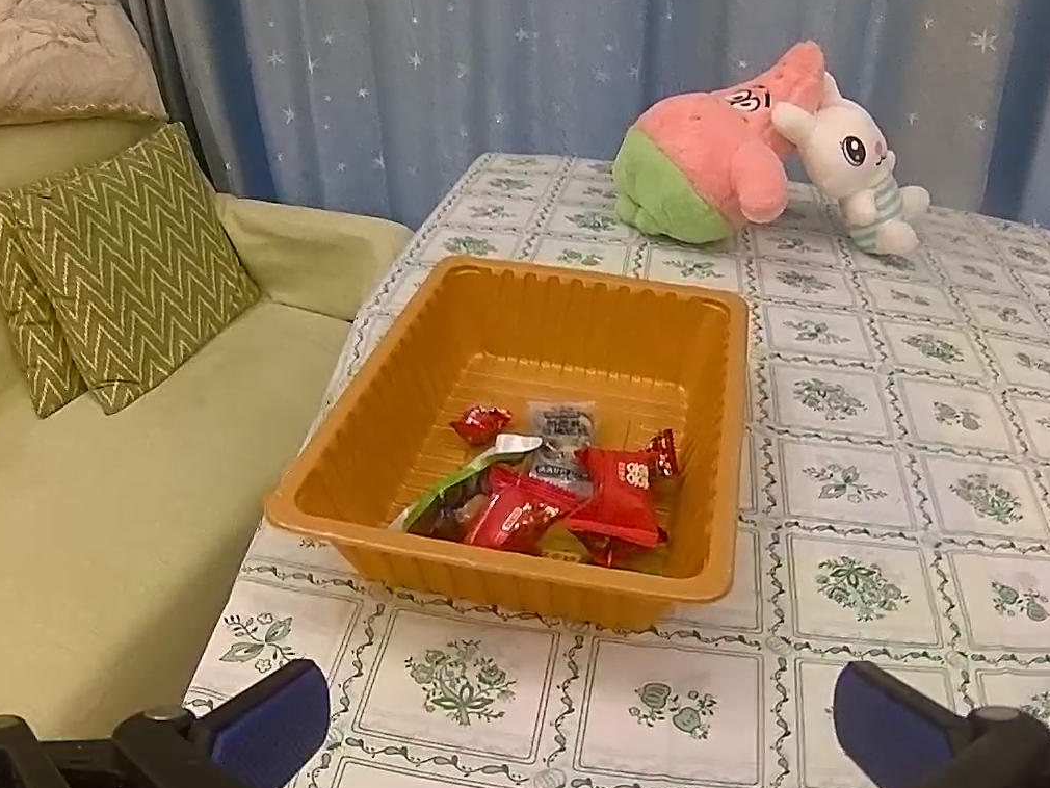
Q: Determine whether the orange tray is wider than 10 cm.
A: yes
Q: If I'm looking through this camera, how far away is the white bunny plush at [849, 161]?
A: 66 cm
